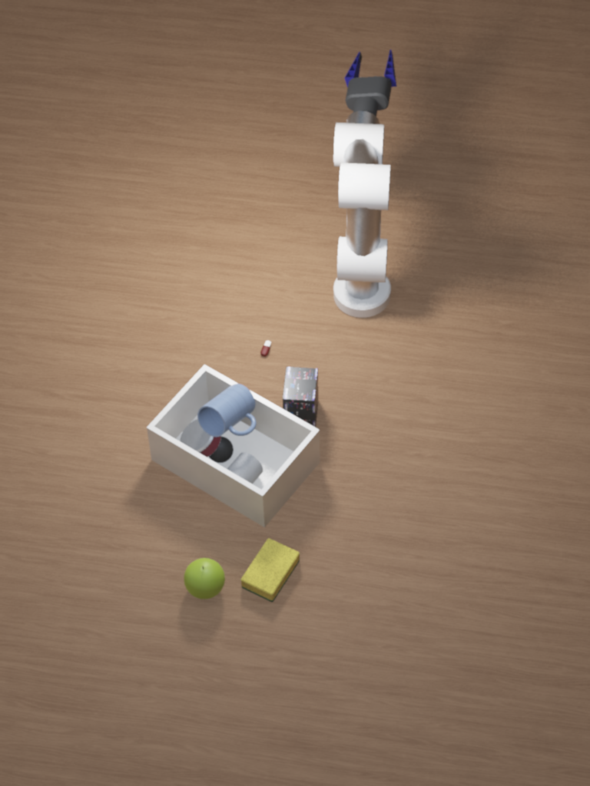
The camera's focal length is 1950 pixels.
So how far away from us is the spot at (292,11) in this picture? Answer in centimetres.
498 cm or so.

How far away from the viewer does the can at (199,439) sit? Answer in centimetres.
I'd estimate 409 cm.

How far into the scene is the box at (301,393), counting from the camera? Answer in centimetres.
Around 411 cm.

